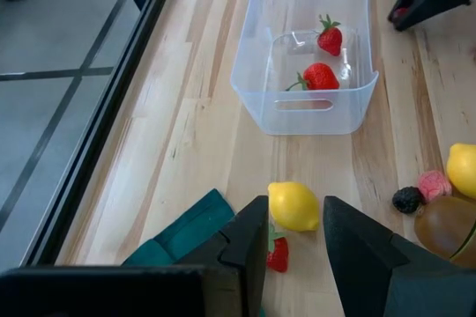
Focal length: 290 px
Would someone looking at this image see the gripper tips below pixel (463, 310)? nope
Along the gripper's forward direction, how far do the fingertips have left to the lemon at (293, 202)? 5.4 inches
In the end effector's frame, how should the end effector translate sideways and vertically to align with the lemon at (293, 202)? right 0.2 inches and down 2.7 inches
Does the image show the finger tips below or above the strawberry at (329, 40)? below
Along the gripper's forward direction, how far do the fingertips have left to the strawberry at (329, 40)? 11.8 inches
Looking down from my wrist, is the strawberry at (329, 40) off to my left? nope
